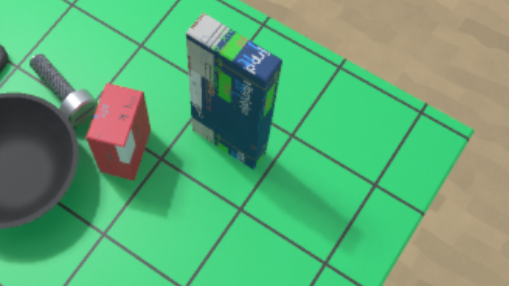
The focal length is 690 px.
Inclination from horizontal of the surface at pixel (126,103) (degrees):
0°
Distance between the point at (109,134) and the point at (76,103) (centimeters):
5cm
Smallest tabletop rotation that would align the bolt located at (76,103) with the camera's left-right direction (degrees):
48°
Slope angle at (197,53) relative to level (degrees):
90°
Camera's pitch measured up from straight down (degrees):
24°
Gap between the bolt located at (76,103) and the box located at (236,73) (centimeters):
6cm
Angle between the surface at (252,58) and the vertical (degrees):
90°
